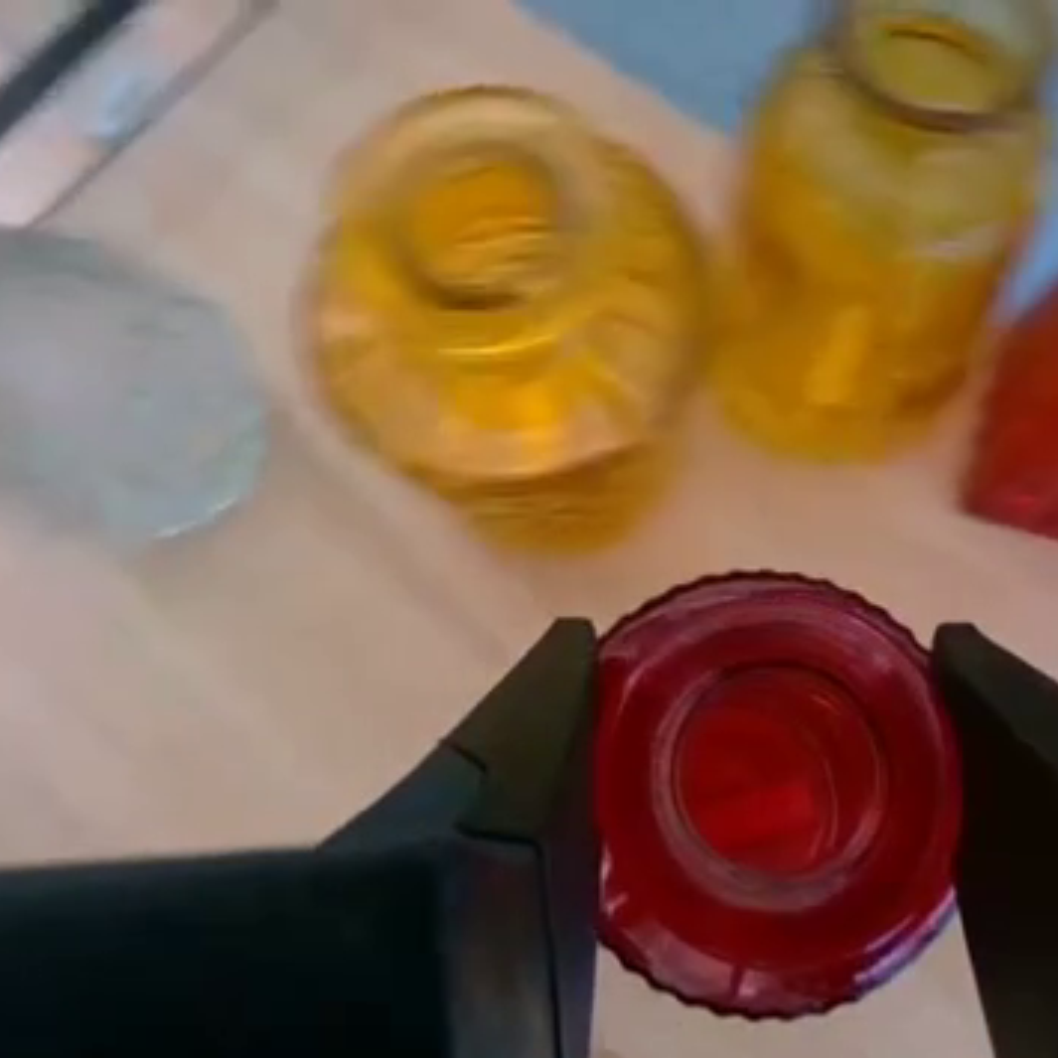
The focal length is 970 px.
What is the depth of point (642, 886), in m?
0.088
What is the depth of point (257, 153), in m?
0.236
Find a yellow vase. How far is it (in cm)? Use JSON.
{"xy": [898, 135], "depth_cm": 14.3}
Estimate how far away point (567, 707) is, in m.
0.085
